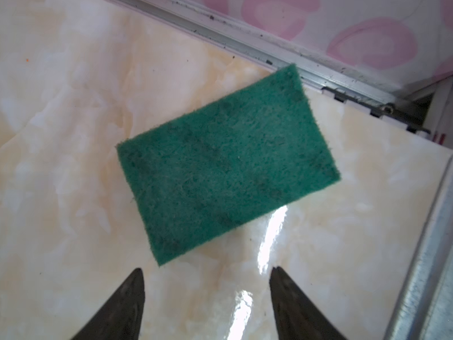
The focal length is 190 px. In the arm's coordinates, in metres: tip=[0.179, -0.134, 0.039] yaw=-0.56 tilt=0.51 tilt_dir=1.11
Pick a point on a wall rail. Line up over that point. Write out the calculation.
Wall rail: at (260, 42)
Going straight down, the gripper lands at: (207, 252)
Gap right in the image ≈ 0.046 m
Gap up in the image ≈ 0.162 m
Image right, in the arm's axes = (cos(yaw), sin(yaw)) = (cos(-0.56), sin(-0.56)) = (0.847, -0.531)
Image up, in the arm's axes = (-sin(yaw), cos(yaw)) = (0.531, 0.847)
Move = gap right · image right + gap up · image up = 0.046 · (0.847, -0.531) + 0.162 · (0.531, 0.847) = (0.125, 0.113) m
New position = tip + move = (0.179, -0.134) + (0.125, 0.113) = (0.304, -0.021) m
Distance to move = √(0.125² + 0.113²) = 0.169 m
Lined up before moving (within 0.02 m)? 0.169 ≥ 0.02, so no
